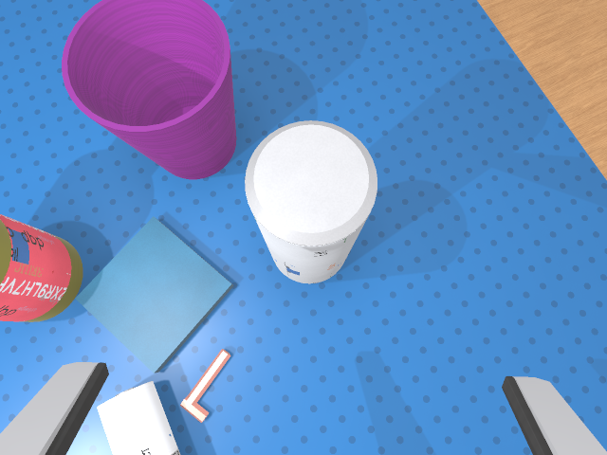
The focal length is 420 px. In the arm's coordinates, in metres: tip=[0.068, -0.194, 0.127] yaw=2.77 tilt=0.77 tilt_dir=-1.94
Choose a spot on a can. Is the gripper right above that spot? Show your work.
Can: pixel (310, 196)
Spot straight below the gripper: (305, 349)
Offset right in the picture ≈ 0.000 m
Offset up in the picture ≈ 0.061 m
Picture right, in the arm's axes = (cos(yaw), sin(yaw)) = (cos(2.77), sin(2.77)) = (-0.932, 0.363)
Picture up, in the arm's axes = (-sin(yaw), cos(yaw)) = (-0.363, -0.932)
Move = offset right × picture right + offset up × picture up = 0.000 × (-0.932, 0.363) + 0.061 × (-0.363, -0.932) = (-0.022, -0.057) m
New position = tip + move = (0.068, -0.194) + (-0.022, -0.057) = (0.046, -0.251) m
Distance to move = √((-0.022)² + (-0.057)²) = 0.061 m
Lined up (within 0.02 m)? 0.061 ≥ 0.02, so no
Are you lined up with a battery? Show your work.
Battery: pixel (137, 423)
Spot straight below the gripper: (305, 349)
Offset right in the picture ≈ -0.094 m
Offset up in the picture ≈ -0.042 m
Picture right, in the arm's axes = (cos(yaw), sin(yaw)) = (cos(2.77), sin(2.77)) = (-0.932, 0.363)
Picture up, in the arm's axes = (-sin(yaw), cos(yaw)) = (-0.363, -0.932)
Move = offset right × picture right + offset up × picture up = -0.094 × (-0.932, 0.363) + (-0.042) × (-0.363, -0.932) = (0.103, 0.005) m
New position = tip + move = (0.068, -0.194) + (0.103, 0.005) = (0.171, -0.189) m
Distance to move = √(0.103² + 0.005²) = 0.103 m
Lined up (within 0.02 m)? 0.103 ≥ 0.02, so no
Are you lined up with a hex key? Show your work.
Hex key: pixel (203, 386)
Spot straight below the gripper: (305, 349)
Offset right in the picture ≈ -0.065 m
Offset up in the picture ≈ -0.024 m
Picture right, in the arm's axes = (cos(yaw), sin(yaw)) = (cos(2.77), sin(2.77)) = (-0.932, 0.363)
Picture up, in the arm's axes = (-sin(yaw), cos(yaw)) = (-0.363, -0.932)
Move = offset right × picture right + offset up × picture up = -0.065 × (-0.932, 0.363) + (-0.024) × (-0.363, -0.932) = (0.069, -0.001) m
New position = tip + move = (0.068, -0.194) + (0.069, -0.001) = (0.137, -0.195) m
Distance to move = √(0.069² + (-0.001)²) = 0.069 m
Lined up (within 0.02 m)? 0.069 ≥ 0.02, so no
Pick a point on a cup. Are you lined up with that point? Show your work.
Cup: pixel (156, 81)
Spot straight below the gripper: (305, 349)
Offset right in the picture ≈ -0.107 m
Offset up in the picture ≈ 0.172 m
Picture right, in the arm's axes = (cos(yaw), sin(yaw)) = (cos(2.77), sin(2.77)) = (-0.932, 0.363)
Picture up, in the arm's axes = (-sin(yaw), cos(yaw)) = (-0.363, -0.932)
Move = offset right × picture right + offset up × picture up = -0.107 × (-0.932, 0.363) + 0.172 × (-0.363, -0.932) = (0.037, -0.199) m
New position = tip + move = (0.068, -0.194) + (0.037, -0.199) = (0.105, -0.393) m
Distance to move = √(0.037² + (-0.199)²) = 0.202 m
Lined up (within 0.02 m)? 0.202 ≥ 0.02, so no
